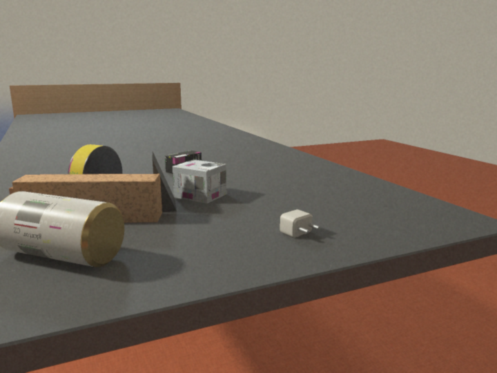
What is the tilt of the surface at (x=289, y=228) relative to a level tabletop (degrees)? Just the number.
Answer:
89
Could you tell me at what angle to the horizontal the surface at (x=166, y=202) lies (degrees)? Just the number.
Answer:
90
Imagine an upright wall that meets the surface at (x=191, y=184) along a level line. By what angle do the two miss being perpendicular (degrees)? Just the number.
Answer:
90
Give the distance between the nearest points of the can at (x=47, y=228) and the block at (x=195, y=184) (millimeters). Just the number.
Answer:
187
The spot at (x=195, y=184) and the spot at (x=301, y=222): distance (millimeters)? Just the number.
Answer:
200
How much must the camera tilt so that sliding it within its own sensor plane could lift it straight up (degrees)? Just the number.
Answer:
16
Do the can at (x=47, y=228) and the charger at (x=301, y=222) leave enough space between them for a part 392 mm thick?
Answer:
nope
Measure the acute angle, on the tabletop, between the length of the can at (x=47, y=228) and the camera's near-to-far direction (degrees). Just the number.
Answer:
70
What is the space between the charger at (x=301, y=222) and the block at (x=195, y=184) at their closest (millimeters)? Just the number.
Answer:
153
